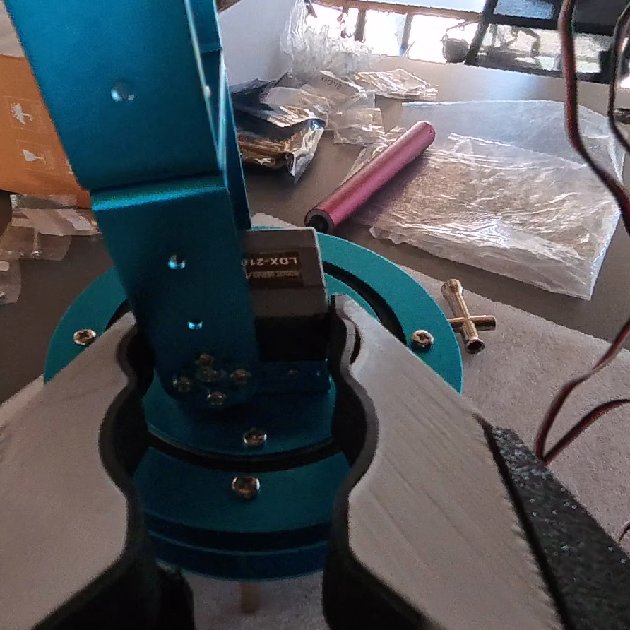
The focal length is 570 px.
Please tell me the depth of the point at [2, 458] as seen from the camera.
It's roughly 80 millimeters from the lens.

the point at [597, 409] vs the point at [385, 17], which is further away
The point at [385, 17] sits farther back.

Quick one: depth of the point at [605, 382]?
277 millimeters from the camera.

